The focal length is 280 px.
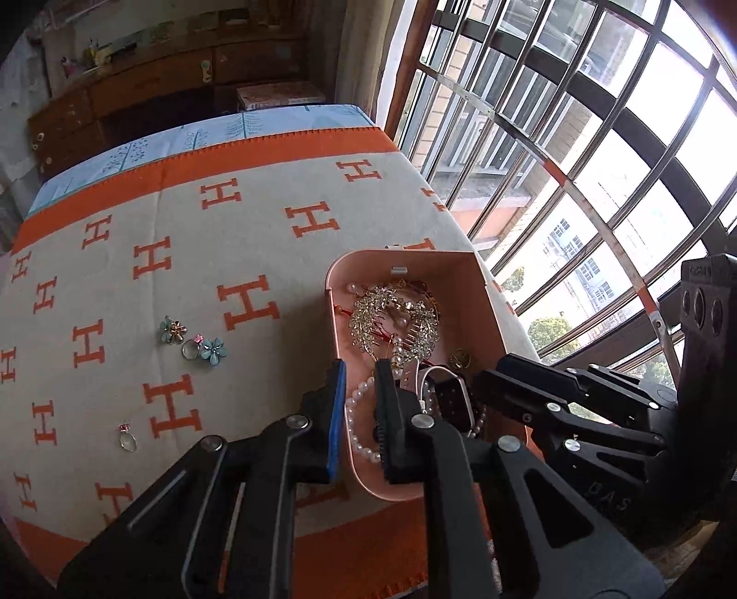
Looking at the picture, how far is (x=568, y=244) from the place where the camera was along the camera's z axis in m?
0.448

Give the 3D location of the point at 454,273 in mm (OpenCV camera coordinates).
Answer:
(86, -14, 252)

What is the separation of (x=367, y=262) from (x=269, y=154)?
23.4 cm

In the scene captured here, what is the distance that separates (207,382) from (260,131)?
0.370 meters

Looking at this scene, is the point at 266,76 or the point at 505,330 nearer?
the point at 505,330

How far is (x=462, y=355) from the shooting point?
23.0 cm

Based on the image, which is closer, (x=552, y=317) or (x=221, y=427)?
(x=221, y=427)

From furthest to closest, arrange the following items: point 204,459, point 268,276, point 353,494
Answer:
point 268,276 → point 353,494 → point 204,459

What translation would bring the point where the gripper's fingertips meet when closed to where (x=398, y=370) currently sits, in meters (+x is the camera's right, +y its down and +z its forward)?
(0.028, 0.025, 0.071)

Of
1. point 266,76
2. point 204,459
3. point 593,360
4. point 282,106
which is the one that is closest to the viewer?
point 204,459

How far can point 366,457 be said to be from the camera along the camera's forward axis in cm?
17.1

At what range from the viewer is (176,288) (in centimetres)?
21.8

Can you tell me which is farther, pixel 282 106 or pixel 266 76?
pixel 266 76

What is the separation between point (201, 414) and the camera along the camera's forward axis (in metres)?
0.172

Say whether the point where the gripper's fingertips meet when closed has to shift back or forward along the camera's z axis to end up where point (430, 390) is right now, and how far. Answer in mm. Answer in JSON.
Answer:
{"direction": "forward", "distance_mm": 70}

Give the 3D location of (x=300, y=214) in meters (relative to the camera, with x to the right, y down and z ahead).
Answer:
(-0.065, -0.079, 0.289)

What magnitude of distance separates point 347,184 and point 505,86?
18.86 inches

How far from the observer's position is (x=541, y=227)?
1.645ft

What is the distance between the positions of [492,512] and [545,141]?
24.41 inches

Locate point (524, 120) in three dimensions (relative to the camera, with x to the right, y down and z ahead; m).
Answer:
(0.355, -0.365, 0.459)

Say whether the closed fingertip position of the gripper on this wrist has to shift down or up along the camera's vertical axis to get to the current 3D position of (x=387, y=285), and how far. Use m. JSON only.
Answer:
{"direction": "up", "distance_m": 0.038}

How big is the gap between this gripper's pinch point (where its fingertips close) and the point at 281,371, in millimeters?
99

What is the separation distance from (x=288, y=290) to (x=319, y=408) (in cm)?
16.6

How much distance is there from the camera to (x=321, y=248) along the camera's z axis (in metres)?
0.271

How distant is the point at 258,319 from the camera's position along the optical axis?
0.221 m

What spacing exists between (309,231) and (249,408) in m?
0.177

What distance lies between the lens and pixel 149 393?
0.167 metres
